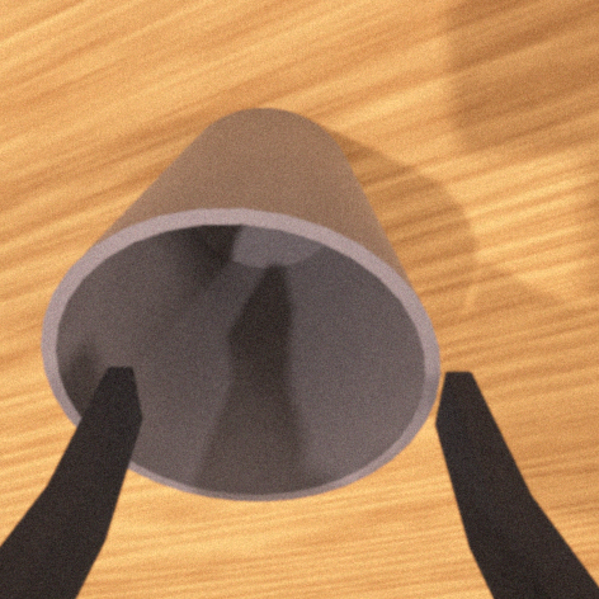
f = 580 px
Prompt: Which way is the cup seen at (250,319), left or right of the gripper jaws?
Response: Left.

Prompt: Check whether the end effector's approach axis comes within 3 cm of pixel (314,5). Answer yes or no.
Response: No.

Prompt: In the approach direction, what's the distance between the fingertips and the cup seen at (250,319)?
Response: Approx. 6.3 cm.

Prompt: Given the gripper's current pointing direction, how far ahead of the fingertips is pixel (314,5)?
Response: Approx. 8.7 cm.

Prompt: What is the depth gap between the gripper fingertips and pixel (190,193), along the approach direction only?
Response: Approx. 0.9 cm.

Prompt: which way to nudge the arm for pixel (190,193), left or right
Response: Left.

